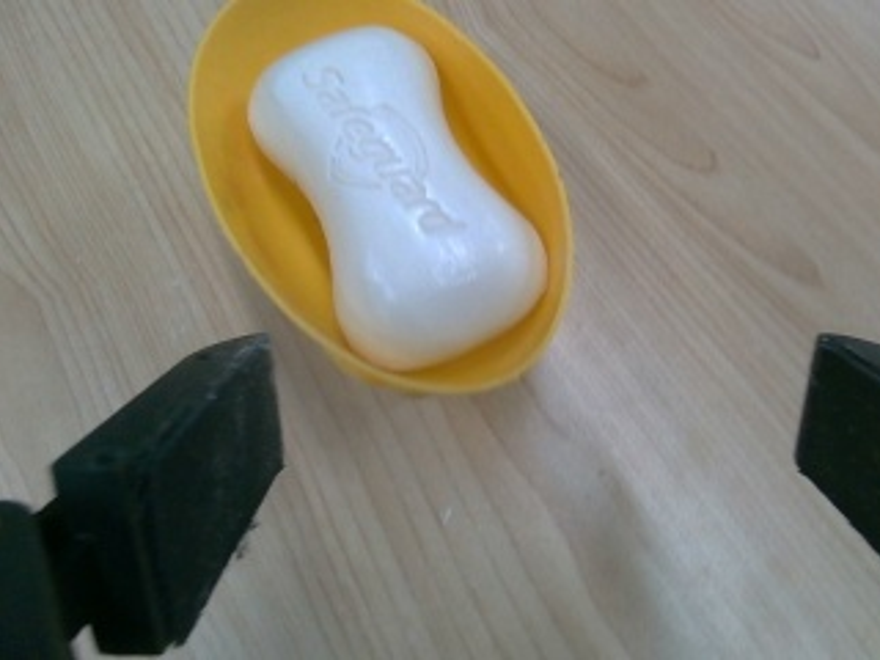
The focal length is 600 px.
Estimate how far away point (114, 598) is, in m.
0.062
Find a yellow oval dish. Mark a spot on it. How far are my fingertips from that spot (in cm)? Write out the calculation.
Where the fingertips would meet: pixel (538, 364), depth ~ 11.2 cm
Yellow oval dish: pixel (529, 193), depth ~ 15.3 cm
Forward = object depth - fingertip depth = 15.3 - 11.2 = 4.1 cm
Right of the fingertips ~ 0.1 cm
Down from the fingertips ~ -4.1 cm
Straight-line distance = sqrt(forward**2 + right**2 + down**2) = sqrt(4.1**2 + 0.1**2 + (-4.1)**2) = 5.8 cm
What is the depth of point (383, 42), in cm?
15.3
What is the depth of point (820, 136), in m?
0.204
